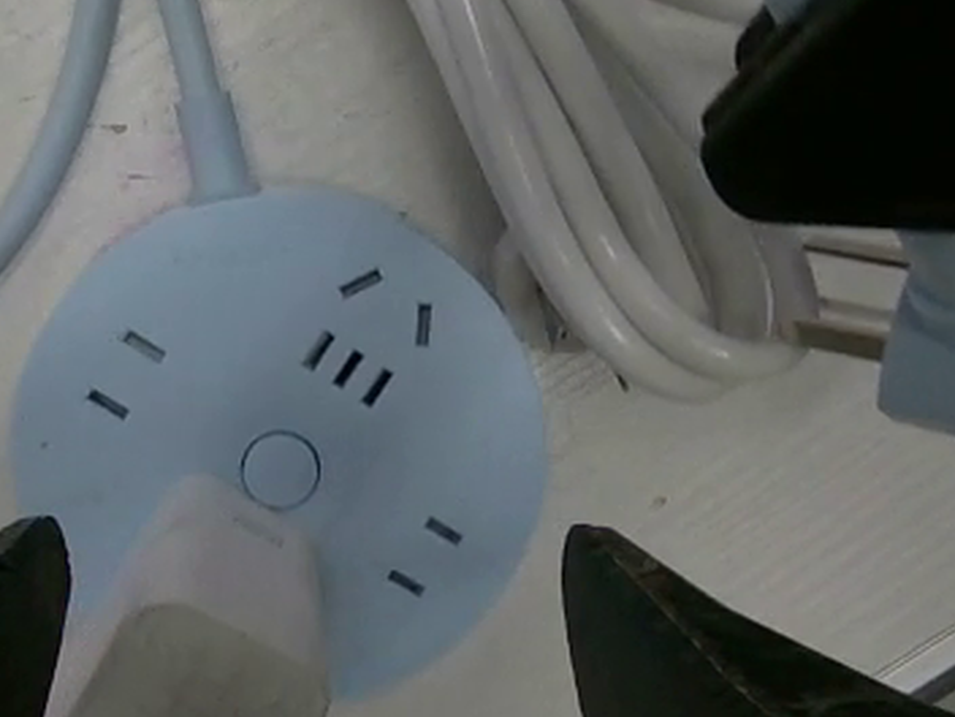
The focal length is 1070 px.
Q: Could you check whether the gripper is right or left of the white adapter at (191, 696) in this image?
A: right
Q: Compared to the white adapter at (191, 696), which way vertically is the round blue socket at (280, 343) in the image, down or up?
A: up
